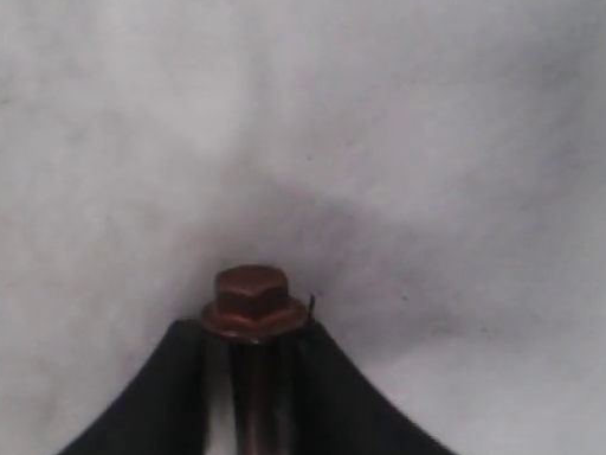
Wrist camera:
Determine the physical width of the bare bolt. It's about 18 mm across.
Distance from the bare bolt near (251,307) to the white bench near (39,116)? Around 57 mm, point to point.
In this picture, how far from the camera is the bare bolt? The depth is 112 mm.
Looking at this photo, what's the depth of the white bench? Approximately 119 mm.
